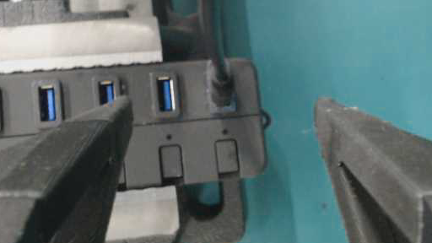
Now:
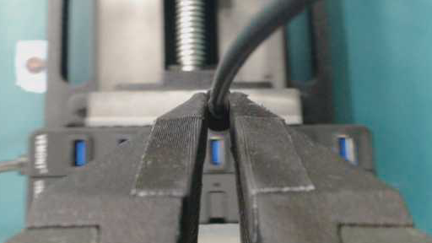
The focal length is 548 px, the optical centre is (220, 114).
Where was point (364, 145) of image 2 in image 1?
[246, 84]
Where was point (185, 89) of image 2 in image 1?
[6, 27]
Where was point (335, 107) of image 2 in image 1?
[228, 43]
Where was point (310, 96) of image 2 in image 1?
[193, 30]
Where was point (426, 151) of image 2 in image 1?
[341, 89]
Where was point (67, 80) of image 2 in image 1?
out of view
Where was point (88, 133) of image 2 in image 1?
out of view
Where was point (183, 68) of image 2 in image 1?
out of view
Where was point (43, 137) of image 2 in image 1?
out of view
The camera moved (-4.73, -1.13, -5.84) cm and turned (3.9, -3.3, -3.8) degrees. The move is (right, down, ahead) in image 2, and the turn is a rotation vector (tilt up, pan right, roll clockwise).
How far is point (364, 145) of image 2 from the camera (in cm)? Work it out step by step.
Match in image 1: (246, 84)
Lens distortion: small
With the camera's turn undone = (246, 84) rotated by (-3.9, 3.3, 3.8) degrees = (278, 124)
Parallax in x = 278 - 364 = -86 px
Pixels from centre = 278 - 220 = 58 px
Depth = (focal length · move right - pixels from centre · move ahead) / parallax = (548 · (-4.73) - 58 · (-5.84)) / (-86) = (-2592.04 - (-338.72)) / (-86) = -2253.32 / (-86) = 26.2 cm
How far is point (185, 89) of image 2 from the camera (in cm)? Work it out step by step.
Match in image 1: (6, 27)
Lens distortion: small
With the camera's turn undone = (6, 27) rotated by (-3.9, 3.3, 3.8) degrees = (48, 54)
Parallax in x = 48 - 185 = -137 px
Pixels from centre = 48 - 220 = -172 px
Depth = (focal length · move right - pixels from centre · move ahead) / parallax = (548 · (-4.73) - (-172) · (-5.84)) / (-137) = (-2592.04 - 1004.48) / (-137) = -3596.52 / (-137) = 26.3 cm
